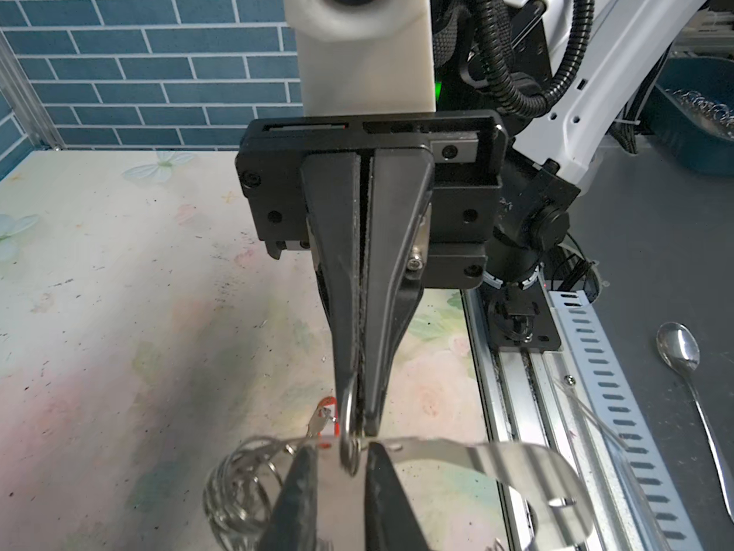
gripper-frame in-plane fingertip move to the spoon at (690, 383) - right 327 millimeters, down 199 millimeters
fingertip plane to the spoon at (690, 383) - 201 millimeters
